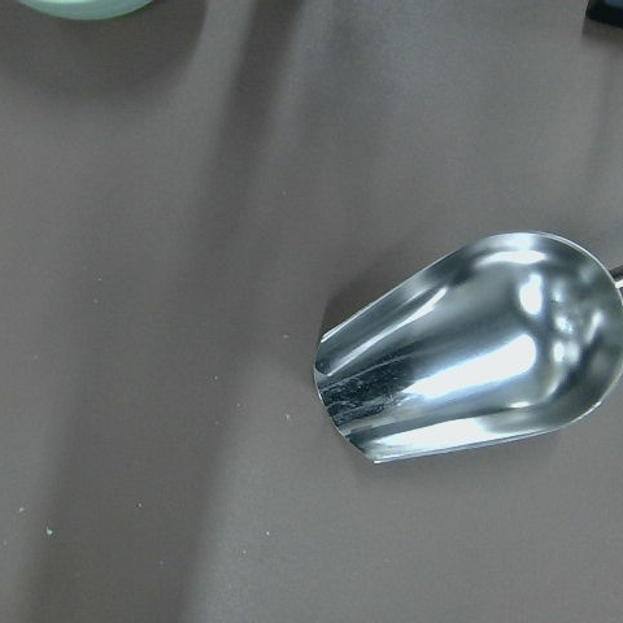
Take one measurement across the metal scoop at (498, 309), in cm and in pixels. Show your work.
Real size: about 9.9 cm
Endpoints: (485, 237), (522, 436)
Size in pixels = sqrt((522 - 485)^2 + (436 - 237)^2) = 202 px
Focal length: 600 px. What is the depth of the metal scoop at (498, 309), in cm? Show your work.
Distance from the camera = focal length * real size / size in pixels = 600 * 9.9 / 202 = 29.4 cm
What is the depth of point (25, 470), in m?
0.329
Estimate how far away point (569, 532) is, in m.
0.322
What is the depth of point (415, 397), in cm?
31.0
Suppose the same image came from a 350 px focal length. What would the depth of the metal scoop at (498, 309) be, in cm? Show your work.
Distance from the camera = focal length * real size / size in pixels = 350 * 9.9 / 202 = 17.2 cm
